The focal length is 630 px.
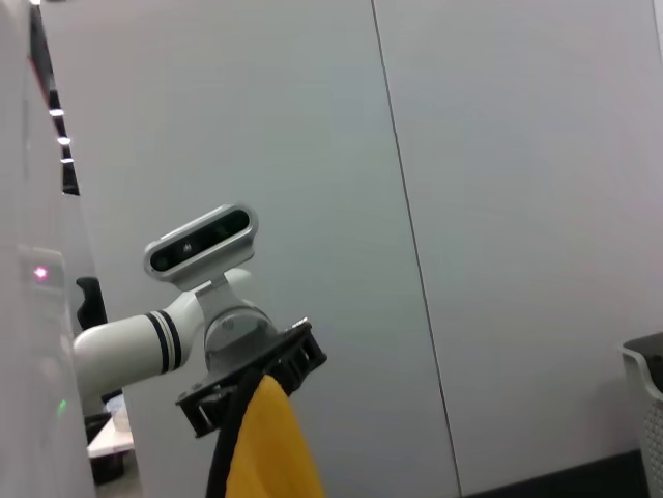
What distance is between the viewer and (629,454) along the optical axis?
0.832m

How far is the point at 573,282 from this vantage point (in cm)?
86.1

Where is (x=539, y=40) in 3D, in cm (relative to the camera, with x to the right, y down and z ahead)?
(26.6, -27.8, 83.8)

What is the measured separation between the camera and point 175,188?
77.0cm

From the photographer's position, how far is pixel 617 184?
0.866m

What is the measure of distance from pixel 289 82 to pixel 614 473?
63.6 cm

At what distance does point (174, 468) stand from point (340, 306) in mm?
283

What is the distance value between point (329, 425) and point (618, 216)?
48.4 centimetres

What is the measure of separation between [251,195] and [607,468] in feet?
1.876

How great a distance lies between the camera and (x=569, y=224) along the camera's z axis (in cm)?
85.6

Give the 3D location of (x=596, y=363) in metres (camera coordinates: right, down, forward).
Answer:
(0.355, 0.155, 0.872)

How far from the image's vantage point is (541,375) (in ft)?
2.818

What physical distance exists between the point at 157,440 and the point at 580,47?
745 millimetres

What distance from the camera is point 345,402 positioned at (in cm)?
81.6

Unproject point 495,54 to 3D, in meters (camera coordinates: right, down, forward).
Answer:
(0.206, -0.258, 0.828)

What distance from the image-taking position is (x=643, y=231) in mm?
876

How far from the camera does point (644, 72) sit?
34.09 inches

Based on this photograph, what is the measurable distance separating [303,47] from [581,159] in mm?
401
